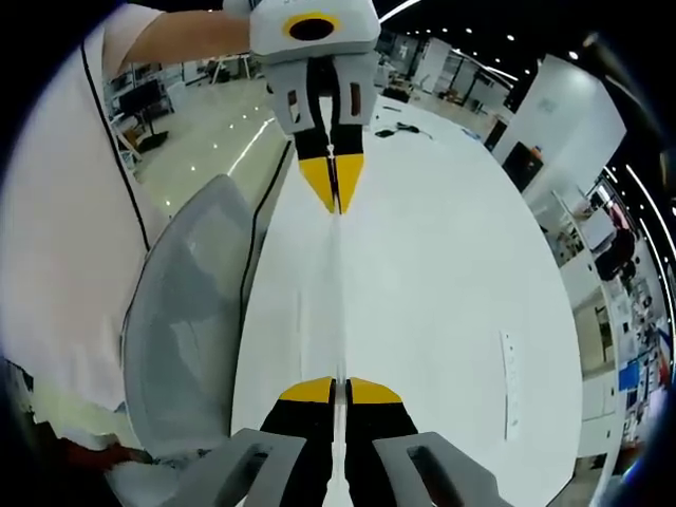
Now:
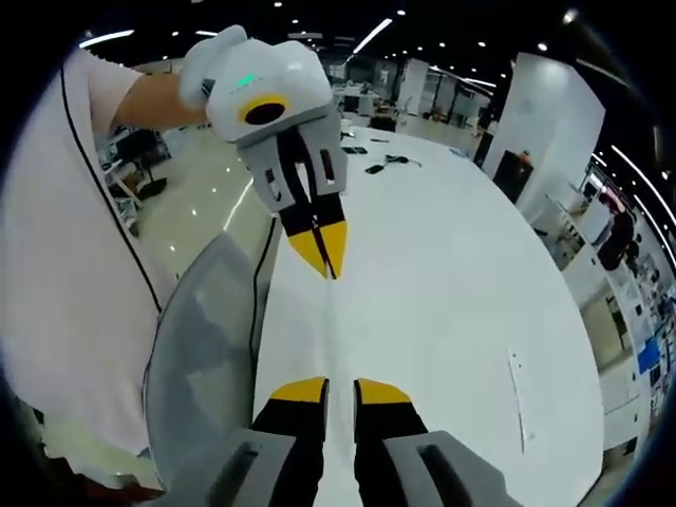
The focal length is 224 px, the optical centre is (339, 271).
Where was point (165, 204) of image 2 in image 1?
[164, 156]
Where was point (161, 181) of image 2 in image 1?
[162, 134]
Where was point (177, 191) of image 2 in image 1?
[178, 145]
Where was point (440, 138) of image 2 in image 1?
[453, 118]
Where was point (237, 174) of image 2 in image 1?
[240, 131]
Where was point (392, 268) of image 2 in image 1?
[396, 231]
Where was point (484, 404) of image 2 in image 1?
[475, 382]
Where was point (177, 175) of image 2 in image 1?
[179, 130]
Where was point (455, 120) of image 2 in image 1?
[470, 105]
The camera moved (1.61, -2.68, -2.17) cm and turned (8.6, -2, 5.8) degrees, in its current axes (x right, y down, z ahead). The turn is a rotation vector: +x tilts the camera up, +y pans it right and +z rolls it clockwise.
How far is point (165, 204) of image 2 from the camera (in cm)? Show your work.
Match in image 1: (164, 156)
Lens distortion: too large to triangulate
Depth ≈ 203.1 cm
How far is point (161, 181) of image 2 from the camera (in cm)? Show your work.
Match in image 1: (162, 134)
Lens distortion: too large to triangulate
Depth ≈ 217.8 cm
